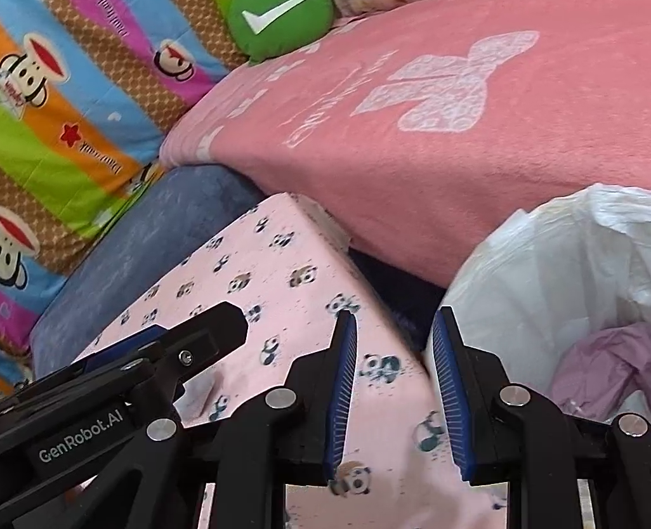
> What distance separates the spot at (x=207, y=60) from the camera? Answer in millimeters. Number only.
1098
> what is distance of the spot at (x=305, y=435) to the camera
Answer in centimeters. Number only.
7.8
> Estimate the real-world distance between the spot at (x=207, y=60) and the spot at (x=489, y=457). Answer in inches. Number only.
51.3
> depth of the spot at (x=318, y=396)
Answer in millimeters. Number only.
89
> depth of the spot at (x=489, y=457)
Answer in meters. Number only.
0.066
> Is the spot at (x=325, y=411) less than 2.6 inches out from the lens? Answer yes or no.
no
